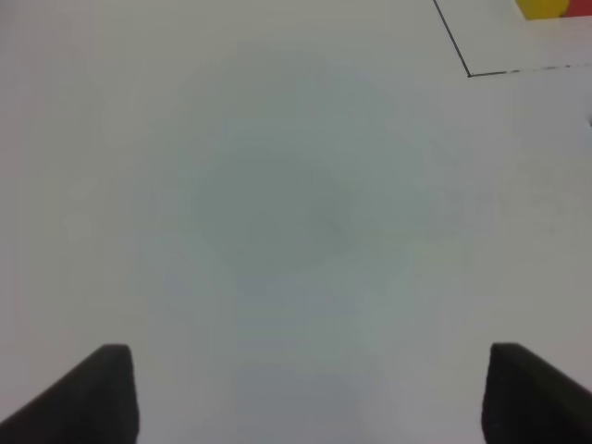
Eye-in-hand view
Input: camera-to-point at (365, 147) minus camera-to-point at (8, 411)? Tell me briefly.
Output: 5.3 inches farther.
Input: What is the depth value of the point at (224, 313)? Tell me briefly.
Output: The point at (224, 313) sits about 14.8 inches away.
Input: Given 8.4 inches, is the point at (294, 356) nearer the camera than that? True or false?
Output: false
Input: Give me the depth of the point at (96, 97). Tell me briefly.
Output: I'd say 20.1 inches.
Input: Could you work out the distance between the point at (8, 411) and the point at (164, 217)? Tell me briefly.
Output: About 6.4 inches apart.
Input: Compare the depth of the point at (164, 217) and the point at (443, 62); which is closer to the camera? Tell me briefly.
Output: Looks like the point at (164, 217).
